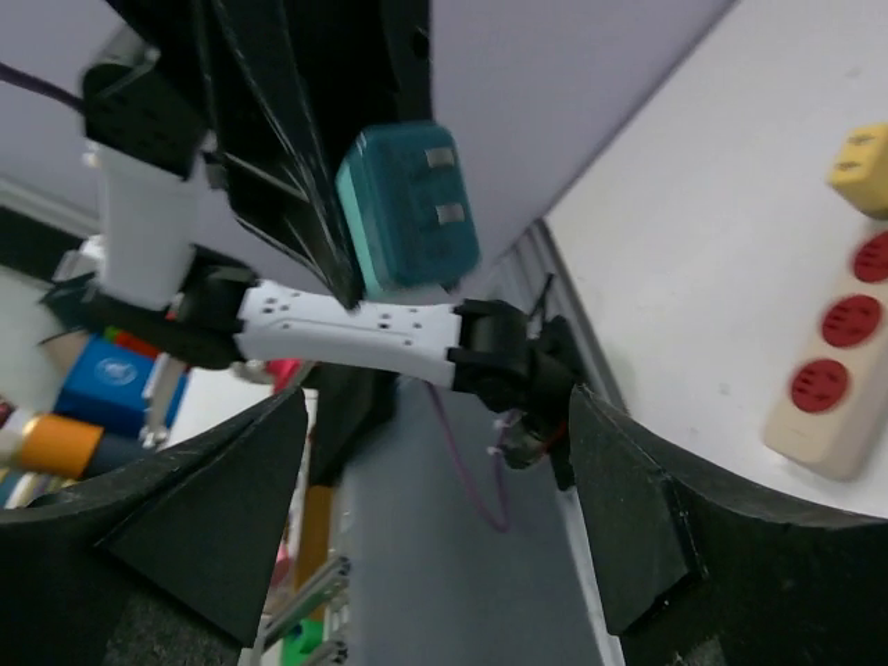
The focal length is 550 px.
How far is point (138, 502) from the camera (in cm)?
7.4
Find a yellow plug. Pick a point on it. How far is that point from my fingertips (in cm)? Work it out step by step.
Where the fingertips would meet: pixel (435, 398), depth ≈ 14.9 cm
Yellow plug: pixel (858, 176), depth ≈ 32.5 cm
Ahead = object depth − fingertip depth = 32.5 − 14.9 = 17.6 cm
Right of the fingertips ≈ 24.8 cm
Down from the fingertips ≈ -11.1 cm
Straight-line distance = √(ahead² + right² + down²) = √(17.6² + 24.8² + (-11.1)²) = 32.4 cm
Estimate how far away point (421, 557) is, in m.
0.682
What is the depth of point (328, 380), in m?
1.219
